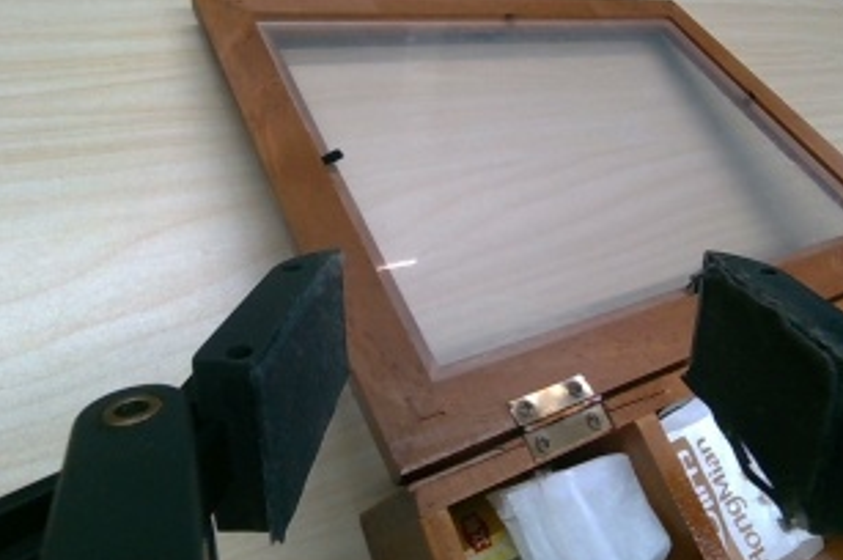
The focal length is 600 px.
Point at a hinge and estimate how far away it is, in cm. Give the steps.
Pixel: (558, 413)
Endpoints: (547, 387), (575, 447)
Size in the image = sqrt((575 - 547)^2 + (447 - 387)^2) = 66 px
Real size ≈ 1.6 cm
Distance from the camera = focal length * real size / size in the image = 600 * 1.6 / 66 = 14.5 cm
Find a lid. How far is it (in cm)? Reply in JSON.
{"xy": [523, 146], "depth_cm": 26.2}
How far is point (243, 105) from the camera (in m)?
0.186
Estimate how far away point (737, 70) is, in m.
0.308
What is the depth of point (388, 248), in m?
0.210
